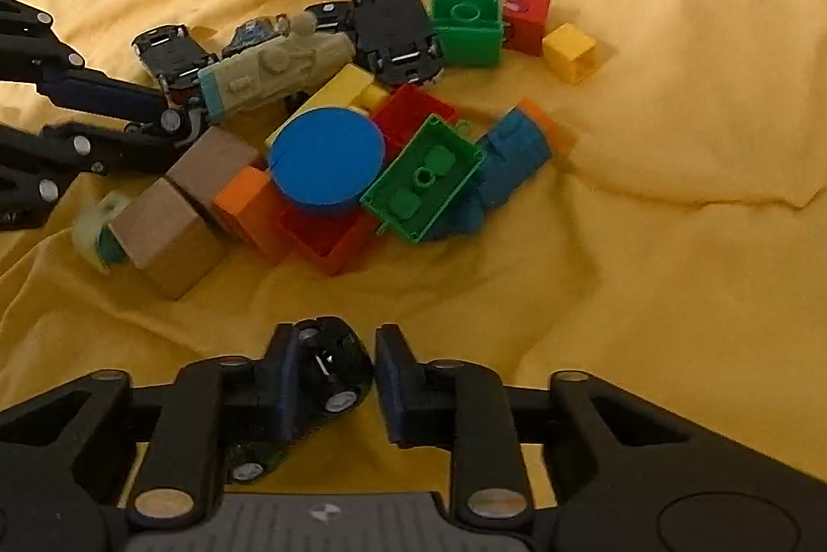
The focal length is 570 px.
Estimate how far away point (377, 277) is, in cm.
19.7
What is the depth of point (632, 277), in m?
0.168
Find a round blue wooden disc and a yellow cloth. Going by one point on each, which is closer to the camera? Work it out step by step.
Round blue wooden disc: pixel (326, 156), depth ≈ 19.2 cm
Yellow cloth: pixel (718, 252), depth ≈ 16.4 cm
Compare the depths: 16.4 < 19.2
Answer: yellow cloth
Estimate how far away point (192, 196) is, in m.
0.210
